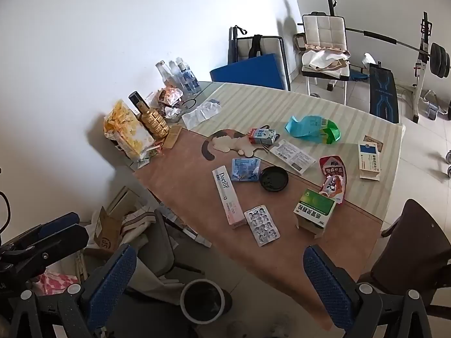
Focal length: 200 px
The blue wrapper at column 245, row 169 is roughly 0.088 meters across.
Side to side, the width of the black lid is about 0.092 meters.
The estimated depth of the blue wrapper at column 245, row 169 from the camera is 0.635 meters.
